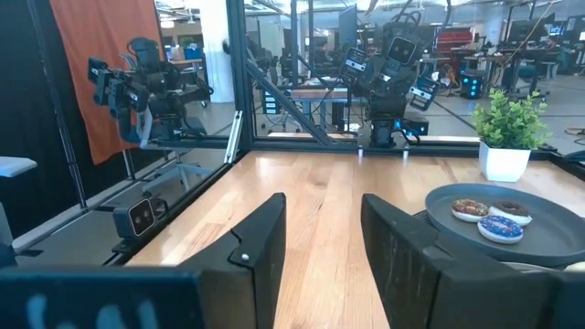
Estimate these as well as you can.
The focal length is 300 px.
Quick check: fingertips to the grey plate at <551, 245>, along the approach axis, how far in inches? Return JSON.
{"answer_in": 8.8}
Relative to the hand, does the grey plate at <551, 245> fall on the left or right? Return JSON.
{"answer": "right"}
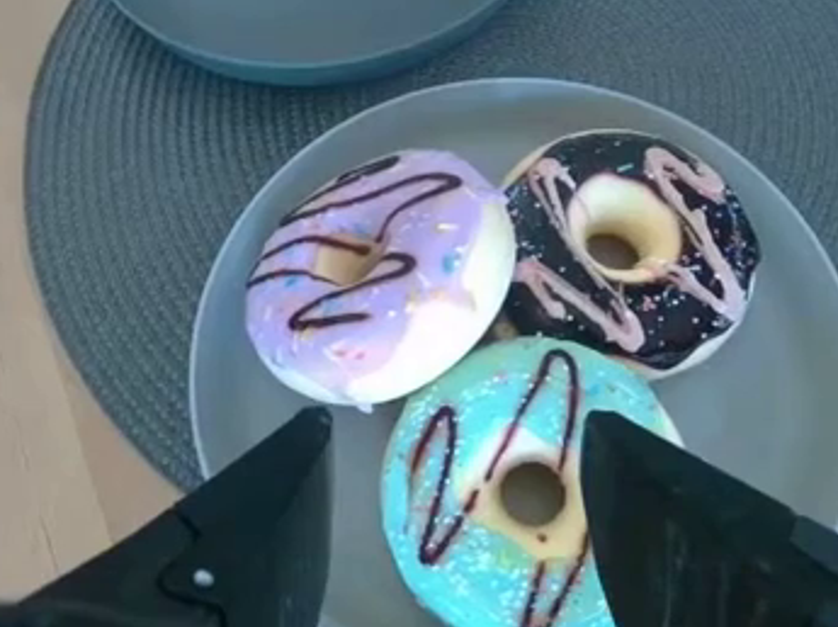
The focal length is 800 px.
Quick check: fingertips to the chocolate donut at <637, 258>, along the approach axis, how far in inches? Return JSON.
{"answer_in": 5.5}
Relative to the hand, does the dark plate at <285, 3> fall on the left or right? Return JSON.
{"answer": "left"}
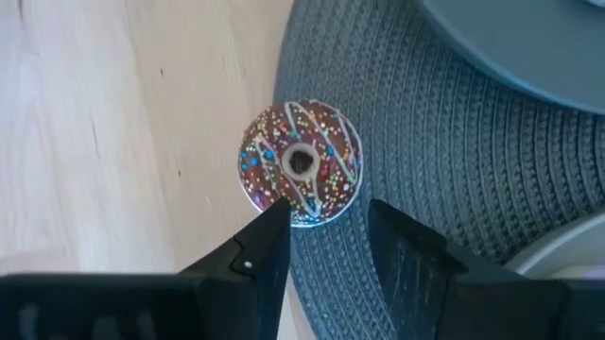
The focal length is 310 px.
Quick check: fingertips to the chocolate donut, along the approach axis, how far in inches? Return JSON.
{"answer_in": 0.4}
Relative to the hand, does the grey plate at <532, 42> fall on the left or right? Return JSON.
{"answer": "right"}
